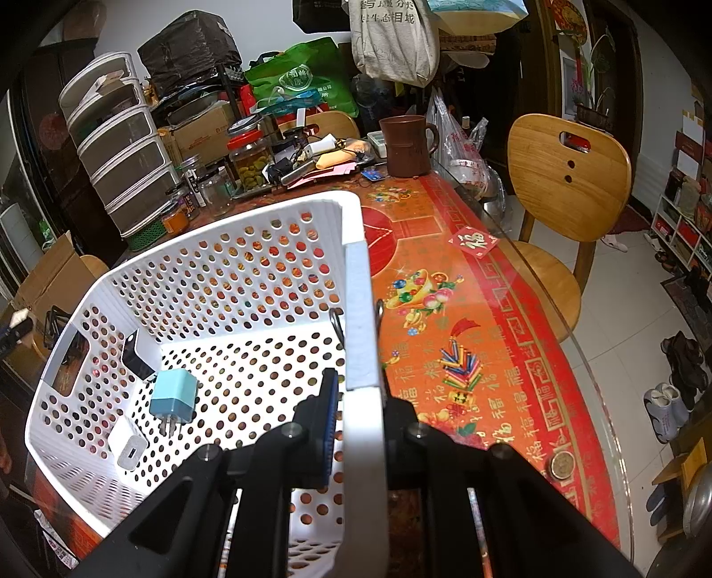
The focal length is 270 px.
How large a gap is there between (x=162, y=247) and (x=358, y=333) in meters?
0.217

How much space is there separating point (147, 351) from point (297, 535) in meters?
0.253

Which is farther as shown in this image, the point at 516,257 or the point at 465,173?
the point at 465,173

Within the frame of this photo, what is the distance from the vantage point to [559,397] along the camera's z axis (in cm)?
16.4

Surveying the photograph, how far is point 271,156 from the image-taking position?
0.564m

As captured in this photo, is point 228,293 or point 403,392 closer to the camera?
point 403,392

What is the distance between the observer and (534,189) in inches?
26.04

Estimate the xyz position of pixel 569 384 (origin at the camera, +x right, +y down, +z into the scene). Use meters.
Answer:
(0.181, 0.066, 0.167)

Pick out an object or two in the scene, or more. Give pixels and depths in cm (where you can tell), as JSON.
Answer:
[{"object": "coin", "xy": [561, 466]}, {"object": "brown mug", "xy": [407, 145], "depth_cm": 44.0}, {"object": "small white charger", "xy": [129, 447]}, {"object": "wooden chair", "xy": [569, 177], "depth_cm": 55.0}, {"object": "teal charger", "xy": [174, 395], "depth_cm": 19.2}]

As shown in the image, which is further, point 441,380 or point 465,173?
point 465,173

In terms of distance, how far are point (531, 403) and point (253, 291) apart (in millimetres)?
253

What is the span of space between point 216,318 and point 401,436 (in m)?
0.236

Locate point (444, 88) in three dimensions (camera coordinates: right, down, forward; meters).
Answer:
(0.282, -0.669, 0.609)

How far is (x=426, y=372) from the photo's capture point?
0.212 metres

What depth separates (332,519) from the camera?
137 millimetres

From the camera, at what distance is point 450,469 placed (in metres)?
0.060

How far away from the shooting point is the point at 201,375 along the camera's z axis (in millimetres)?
240

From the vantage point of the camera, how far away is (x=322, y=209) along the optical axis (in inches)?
6.97
